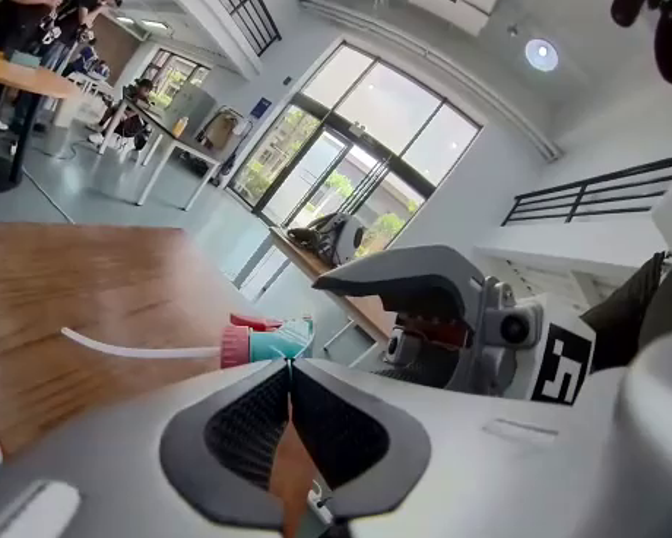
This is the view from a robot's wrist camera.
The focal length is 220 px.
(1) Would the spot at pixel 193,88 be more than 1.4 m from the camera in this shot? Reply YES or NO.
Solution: YES
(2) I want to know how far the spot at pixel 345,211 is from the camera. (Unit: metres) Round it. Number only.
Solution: 4.1
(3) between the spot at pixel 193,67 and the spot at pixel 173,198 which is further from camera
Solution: spot at pixel 193,67
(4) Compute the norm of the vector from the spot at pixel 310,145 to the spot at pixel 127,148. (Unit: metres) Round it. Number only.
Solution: 3.2
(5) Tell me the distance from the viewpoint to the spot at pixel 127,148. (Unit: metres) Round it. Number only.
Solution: 2.0
